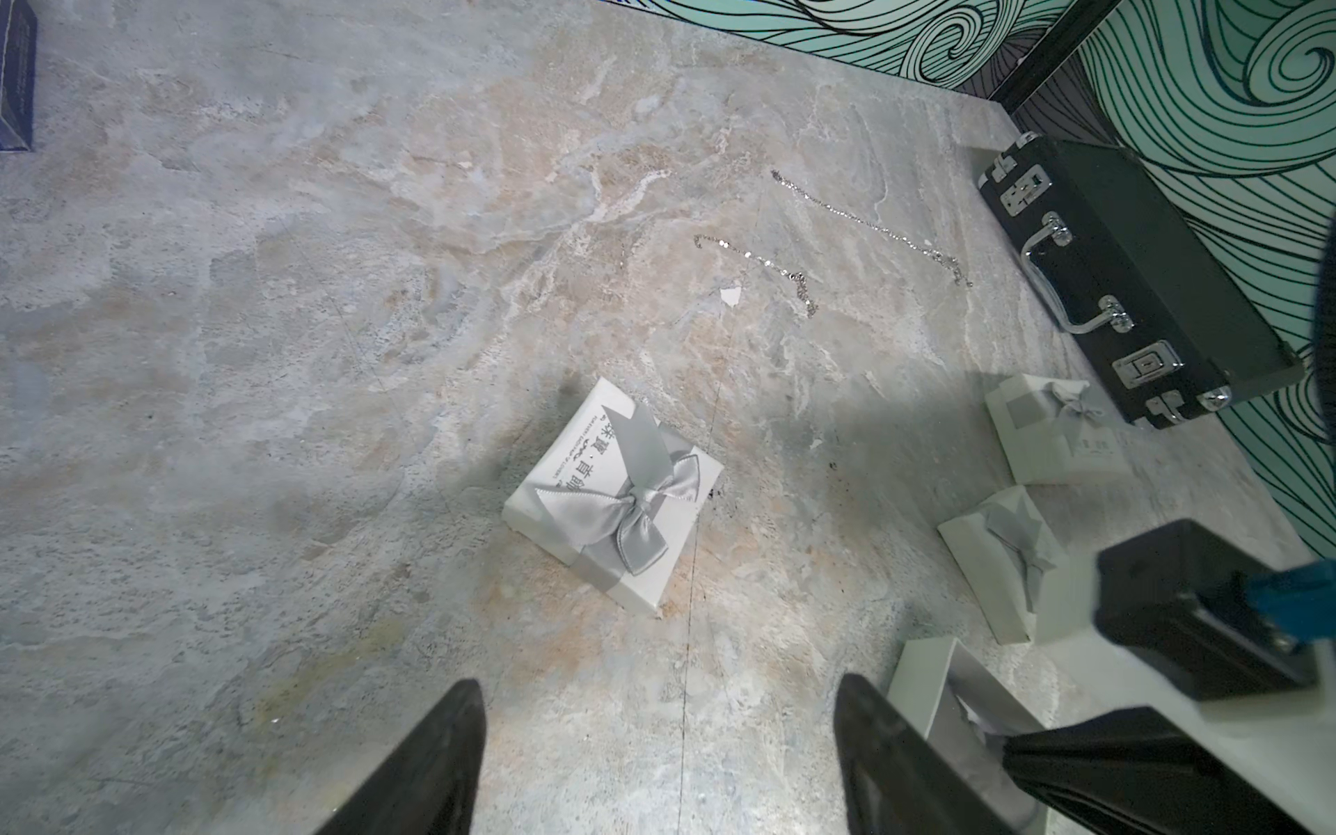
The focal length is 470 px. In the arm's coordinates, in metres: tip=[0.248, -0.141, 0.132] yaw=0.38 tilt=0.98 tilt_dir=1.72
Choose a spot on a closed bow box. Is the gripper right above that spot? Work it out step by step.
Closed bow box: pixel (614, 491)
Going straight down, the gripper lands at: (565, 686)
Offset right in the image ≈ 0.009 m
Offset up in the image ≈ 0.071 m
Image right, in the arm's axes = (cos(yaw), sin(yaw)) = (cos(0.38), sin(0.38)) = (0.929, 0.371)
Image up, in the arm's axes = (-sin(yaw), cos(yaw)) = (-0.371, 0.929)
Move = offset right × image right + offset up × image up = 0.009 × (0.929, 0.371) + 0.071 × (-0.371, 0.929) = (-0.018, 0.069) m
Target = tip + move = (0.248, -0.141) + (-0.018, 0.069) = (0.230, -0.072) m
Distance to move = √((-0.018)² + 0.069²) = 0.071 m
Lined up (within 0.02 m)? 0.071 ≥ 0.02, so no
